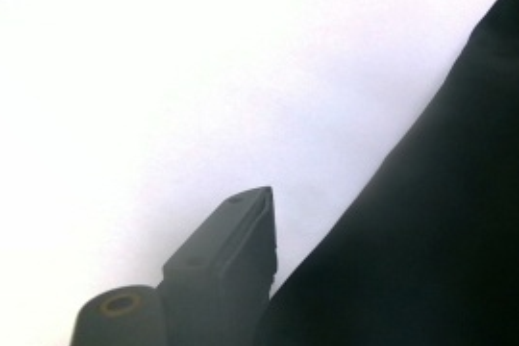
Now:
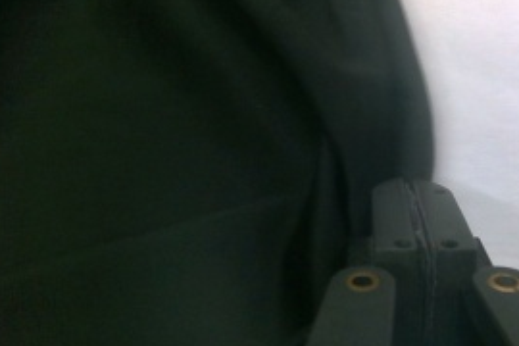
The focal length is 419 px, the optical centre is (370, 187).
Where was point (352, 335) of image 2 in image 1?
on the gripper
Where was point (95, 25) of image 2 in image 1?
out of view
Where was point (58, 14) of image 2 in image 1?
out of view
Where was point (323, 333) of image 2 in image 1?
on the gripper
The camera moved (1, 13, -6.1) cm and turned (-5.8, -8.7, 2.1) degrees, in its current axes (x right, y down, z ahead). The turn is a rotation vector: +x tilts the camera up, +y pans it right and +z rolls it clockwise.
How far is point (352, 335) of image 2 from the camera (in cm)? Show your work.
Same point in image 1: it moves with the camera, so can't triangulate
Depth ≈ 5.8 cm
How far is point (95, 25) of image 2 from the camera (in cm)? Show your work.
Same point in image 1: out of view, so can't triangulate
Depth ≈ 17.1 cm
